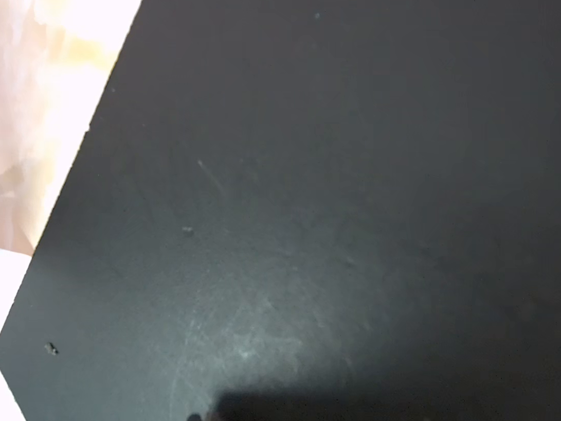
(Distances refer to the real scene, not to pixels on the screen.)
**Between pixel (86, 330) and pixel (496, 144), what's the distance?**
0.127 m

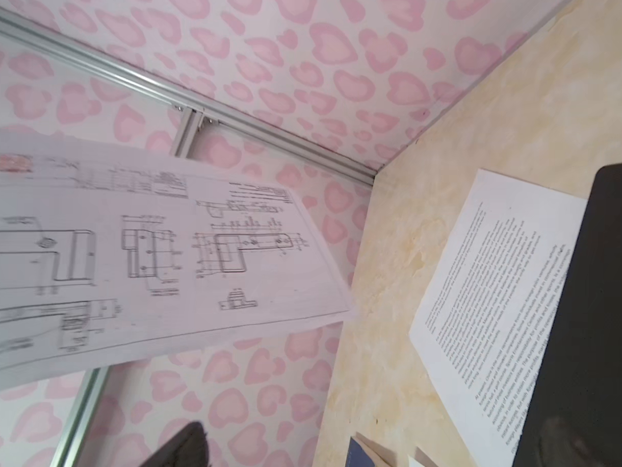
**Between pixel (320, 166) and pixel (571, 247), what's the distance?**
0.625 m

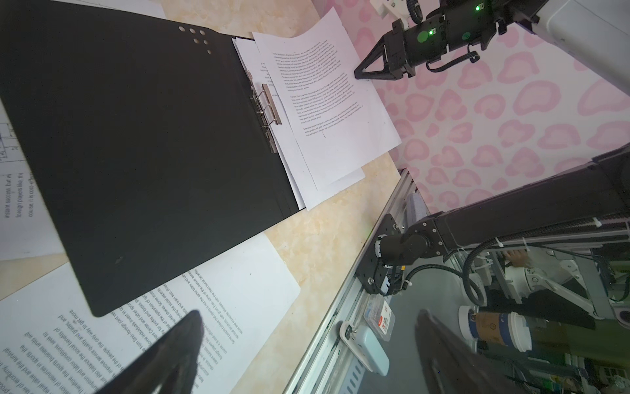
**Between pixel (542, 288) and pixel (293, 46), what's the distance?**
1.391 m

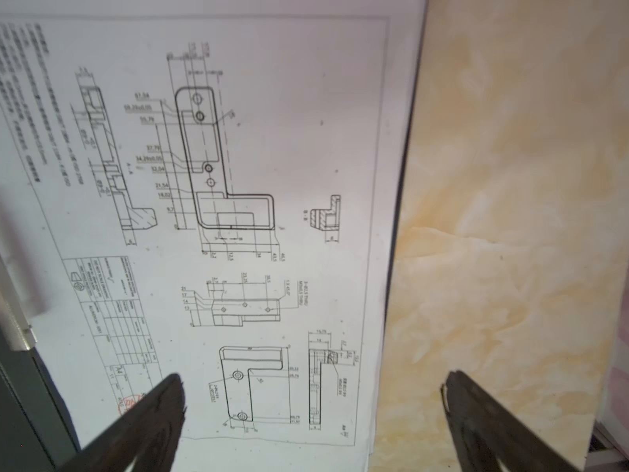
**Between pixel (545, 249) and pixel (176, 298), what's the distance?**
0.222 m

